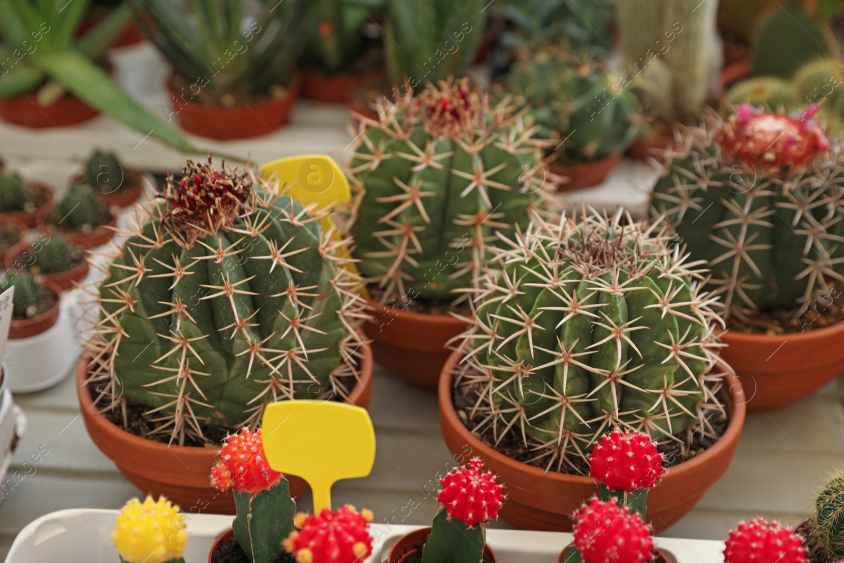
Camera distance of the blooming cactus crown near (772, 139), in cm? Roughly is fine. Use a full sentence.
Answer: Relative to the camera, the blooming cactus crown near (772, 139) sits at a depth of 82 centimetres.
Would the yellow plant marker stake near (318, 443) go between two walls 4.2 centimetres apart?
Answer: no
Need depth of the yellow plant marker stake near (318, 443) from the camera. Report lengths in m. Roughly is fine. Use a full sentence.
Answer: The estimated depth of the yellow plant marker stake near (318, 443) from the camera is 0.64 metres.
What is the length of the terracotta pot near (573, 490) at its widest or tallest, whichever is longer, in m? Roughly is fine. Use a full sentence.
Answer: The actual length of the terracotta pot near (573, 490) is close to 0.16 metres.
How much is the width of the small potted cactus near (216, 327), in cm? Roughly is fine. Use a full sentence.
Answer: The small potted cactus near (216, 327) is roughly 18 centimetres across.
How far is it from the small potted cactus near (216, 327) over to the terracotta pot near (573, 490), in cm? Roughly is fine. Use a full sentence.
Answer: In the real scene, the small potted cactus near (216, 327) and the terracotta pot near (573, 490) are separated by 23 centimetres, point to point.
